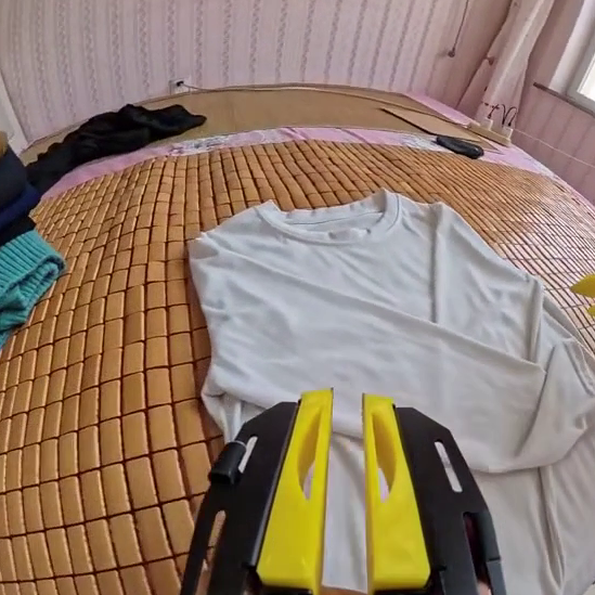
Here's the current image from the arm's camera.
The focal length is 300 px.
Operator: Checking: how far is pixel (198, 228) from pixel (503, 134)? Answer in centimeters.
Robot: 146.3 cm
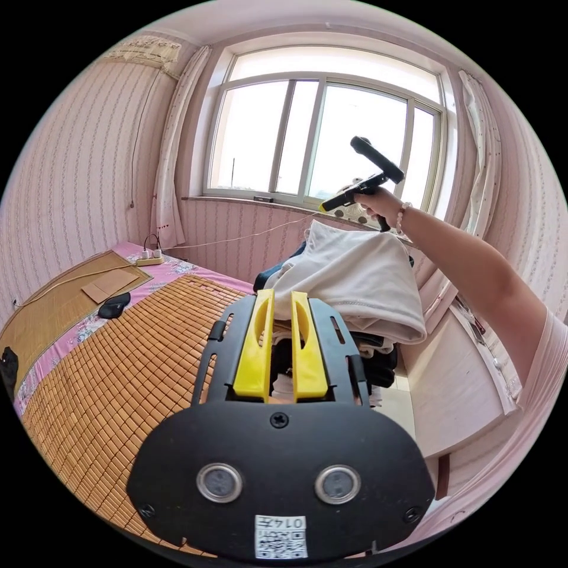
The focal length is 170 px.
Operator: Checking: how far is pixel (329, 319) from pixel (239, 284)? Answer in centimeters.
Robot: 84.9 cm
